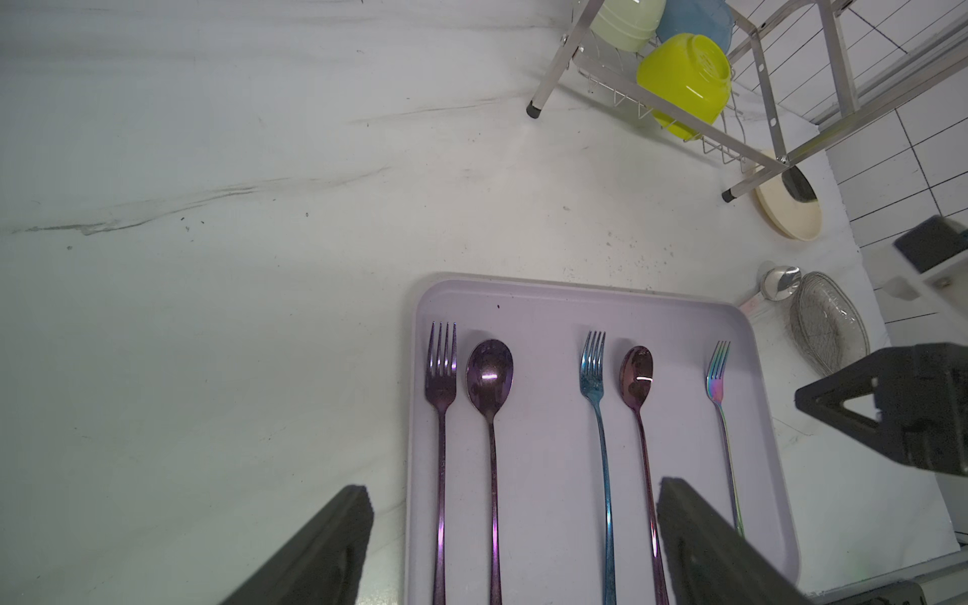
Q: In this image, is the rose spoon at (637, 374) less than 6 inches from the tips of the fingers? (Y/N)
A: N
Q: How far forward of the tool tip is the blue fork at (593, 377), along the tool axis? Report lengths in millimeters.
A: 185 millimeters in the pointing direction.
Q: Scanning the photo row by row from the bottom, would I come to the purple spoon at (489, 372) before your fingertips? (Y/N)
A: N.
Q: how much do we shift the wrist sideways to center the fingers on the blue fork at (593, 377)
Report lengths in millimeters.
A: Should be 94 millimeters right.
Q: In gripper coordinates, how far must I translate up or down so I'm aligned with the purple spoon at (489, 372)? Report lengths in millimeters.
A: Go 76 millimeters down.
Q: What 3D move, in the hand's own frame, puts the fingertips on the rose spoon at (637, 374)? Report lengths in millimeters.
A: You'd move 135 millimeters right, 109 millimeters down and 186 millimeters forward.
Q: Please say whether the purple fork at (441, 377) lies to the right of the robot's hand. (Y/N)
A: N
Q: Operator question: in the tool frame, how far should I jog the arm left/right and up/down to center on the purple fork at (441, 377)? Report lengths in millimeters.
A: Shift 37 millimeters left and 77 millimeters down.
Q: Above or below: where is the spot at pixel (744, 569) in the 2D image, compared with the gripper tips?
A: The spot at pixel (744, 569) appears below the gripper tips in the 2D image.
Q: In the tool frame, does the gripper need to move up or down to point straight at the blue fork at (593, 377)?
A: To aim directly at the blue fork at (593, 377), the end effector must shift, in its own frame, down.
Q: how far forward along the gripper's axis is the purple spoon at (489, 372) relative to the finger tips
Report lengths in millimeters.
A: Approx. 147 millimeters.
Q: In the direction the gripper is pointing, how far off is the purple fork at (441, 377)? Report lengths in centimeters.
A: It's 14.3 centimeters.
